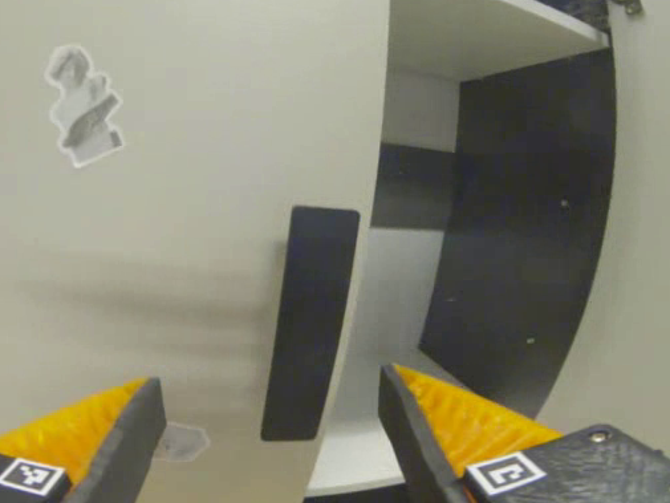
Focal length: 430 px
[request] What distance separates the shelf at column 478, row 33 from the camera? Tell me briefly.
[reply] Close to 32.8 cm.
[request] I need the actual distance from the shelf at column 478, row 33 to the black vertical handle at column 309, row 321, not the on-screen one. Tell me briefly.
[reply] 32.7 cm
[request] What's the depth to the black vertical handle at column 309, row 321? Tell me briefly.
[reply] 18.5 cm or so.
